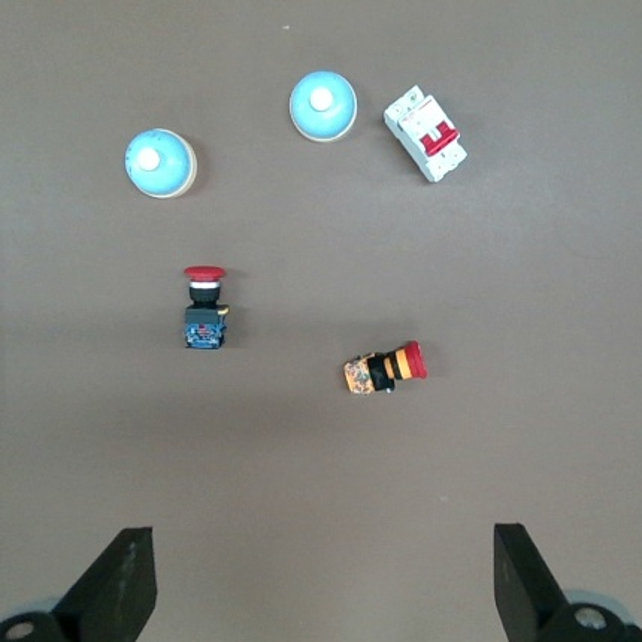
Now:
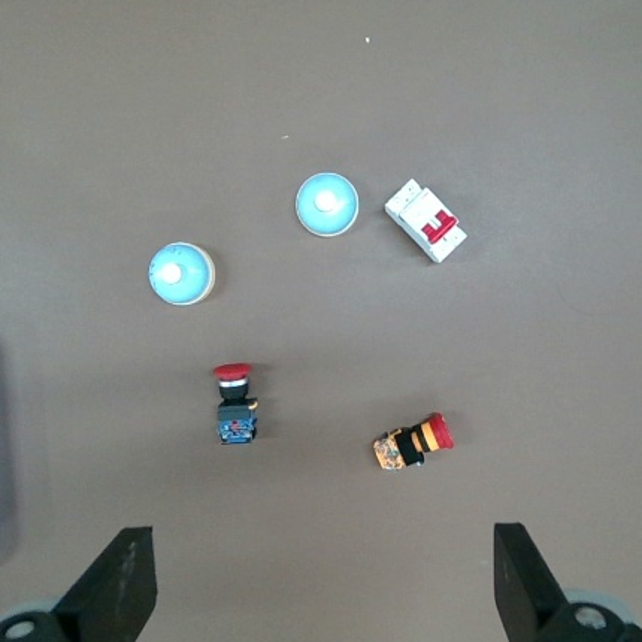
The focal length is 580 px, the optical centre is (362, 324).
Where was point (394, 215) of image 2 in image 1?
[393, 124]
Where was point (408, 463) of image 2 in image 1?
[377, 389]
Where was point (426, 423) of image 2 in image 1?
[401, 350]
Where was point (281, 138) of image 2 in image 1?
[281, 27]
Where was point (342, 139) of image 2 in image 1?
[347, 36]
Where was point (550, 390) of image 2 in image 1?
[533, 330]
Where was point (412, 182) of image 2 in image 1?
[416, 89]
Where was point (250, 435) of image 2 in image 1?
[216, 341]
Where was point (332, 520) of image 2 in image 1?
[293, 439]
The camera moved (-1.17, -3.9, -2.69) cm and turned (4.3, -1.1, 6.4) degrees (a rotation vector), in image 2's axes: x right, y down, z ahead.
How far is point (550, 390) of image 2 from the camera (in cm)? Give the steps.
In image 1: (533, 330)
Lens distortion: small
Without the rotation = (533, 330) rotated by (-4.3, 1.1, -6.4) degrees = (548, 354)
Parallax in y = 354 − 390 = -36 px
Pixels from centre = 354 − 324 = 30 px
Depth = (focal length × move down − pixels from centre × move ahead) ÷ parallax = (580 × (-3.9) − 30 × (-2.69)) ÷ (-36) = (-2262 − (-80.7)) ÷ (-36) = -2181.3 ÷ (-36) = 60.6 cm
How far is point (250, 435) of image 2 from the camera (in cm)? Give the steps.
In image 1: (216, 341)
Lens distortion: small
Without the rotation = (216, 341) rotated by (-4.3, 1.1, -6.4) degrees = (232, 400)
Parallax in y = 400 − 435 = -35 px
Pixels from centre = 400 − 324 = 76 px
Depth = (focal length × move down − pixels from centre × move ahead) ÷ parallax = (580 × (-3.9) − 76 × (-2.69)) ÷ (-35) = (-2262 − (-204.44)) ÷ (-35) = -2057.56 ÷ (-35) = 58.8 cm
